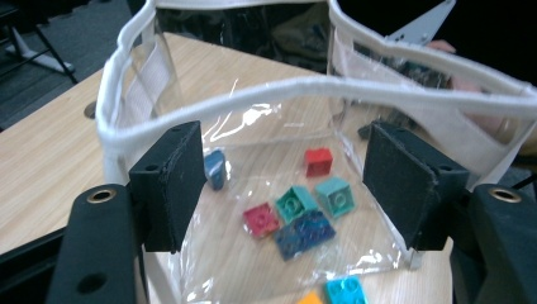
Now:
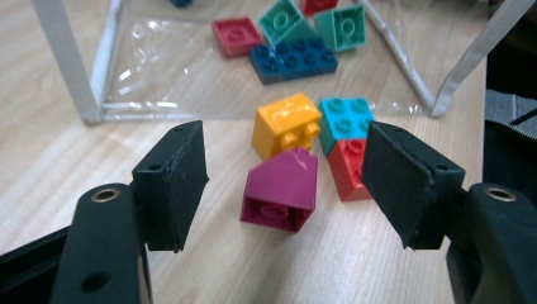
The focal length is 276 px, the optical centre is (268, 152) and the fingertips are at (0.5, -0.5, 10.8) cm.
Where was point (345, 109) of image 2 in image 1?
[342, 291]
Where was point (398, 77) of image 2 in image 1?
[382, 230]
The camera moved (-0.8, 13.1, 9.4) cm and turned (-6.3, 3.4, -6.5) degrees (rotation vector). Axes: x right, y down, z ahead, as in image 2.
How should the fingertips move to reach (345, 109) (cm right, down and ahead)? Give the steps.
Same point in image 1: (342, 291)
Lens distortion: small
Without the rotation = (342, 291) rotated by (6.3, -3.4, 6.5) degrees = (308, 259)
Parallax in y = 259 - 109 = 150 px
Pixels from centre = 259 - 152 = 107 px
Depth = (focal length * move down - pixels from centre * move ahead) / parallax = (276 * 13.1 - 107 * 9.4) / 150 = (3615.6 - 1005.8) / 150 = 2609.8 / 150 = 17.4 cm
Right of the camera = (x - centre x) * depth / focal length = (345 - 268) * 17.4 / 276 = 4.9 cm
Down from the camera = (y - centre y) * depth / focal length = (109 - 152) * 17.4 / 276 = -2.7 cm
Offset = (right, down, depth) - fingertips = (4.9, -2.7, 17.4) - (0.5, -0.5, 10.8) = (4.4, -2.2, 6.6) cm
If I closed now, would that point be between the fingertips? no
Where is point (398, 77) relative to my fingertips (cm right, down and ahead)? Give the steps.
Same point in image 1: (382, 230)
Lens distortion: small
Without the rotation = (382, 230) rotated by (6.3, -3.4, 6.5) degrees = (353, 208)
Parallax in y = 208 - 77 = 131 px
Pixels from centre = 208 - 152 = 56 px
Depth = (focal length * move down - pixels from centre * move ahead) / parallax = (276 * 13.1 - 56 * 9.4) / 131 = (3615.6 - 526.4) / 131 = 3089.2 / 131 = 23.6 cm
Right of the camera = (x - centre x) * depth / focal length = (398 - 268) * 23.6 / 276 = 11.1 cm
Down from the camera = (y - centre y) * depth / focal length = (77 - 152) * 23.6 / 276 = -6.4 cm
Offset = (right, down, depth) - fingertips = (11.1, -6.4, 23.6) - (0.5, -0.5, 10.8) = (10.6, -5.9, 12.8) cm
If I closed now, would that point be between the fingertips? no
